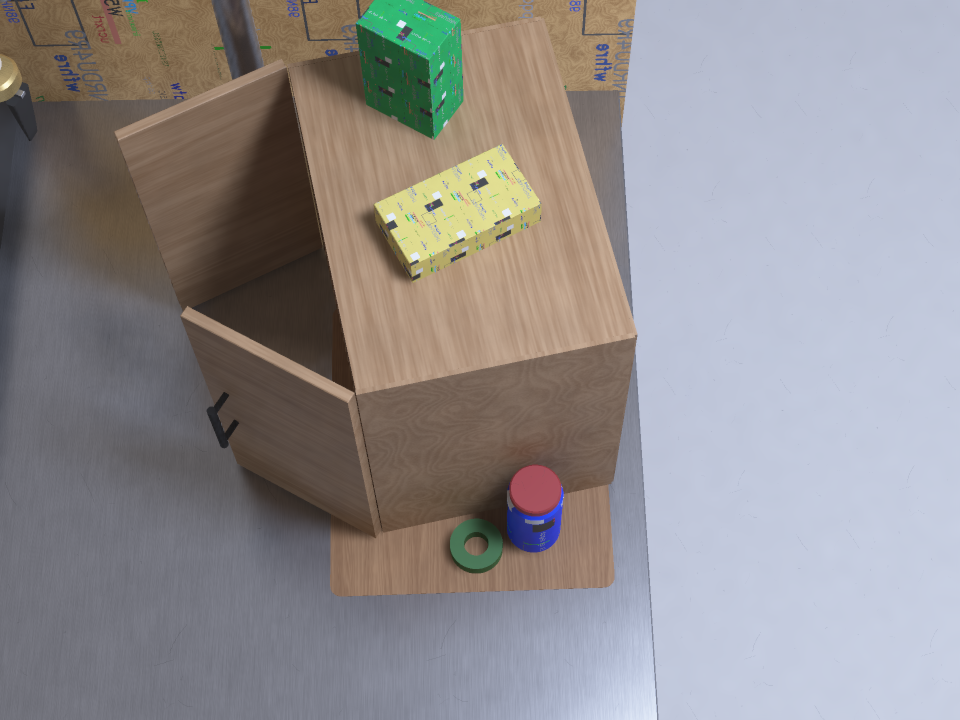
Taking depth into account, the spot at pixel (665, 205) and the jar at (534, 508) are 1.52 m apart.
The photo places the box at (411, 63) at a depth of 1.77 m.
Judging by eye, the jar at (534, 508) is 2.00 m from the camera.
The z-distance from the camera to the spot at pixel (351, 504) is 2.06 m.
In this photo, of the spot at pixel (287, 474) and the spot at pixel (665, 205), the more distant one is the spot at pixel (665, 205).
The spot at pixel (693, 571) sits 3.05 m from the camera.
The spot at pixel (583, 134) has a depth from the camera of 2.40 m.
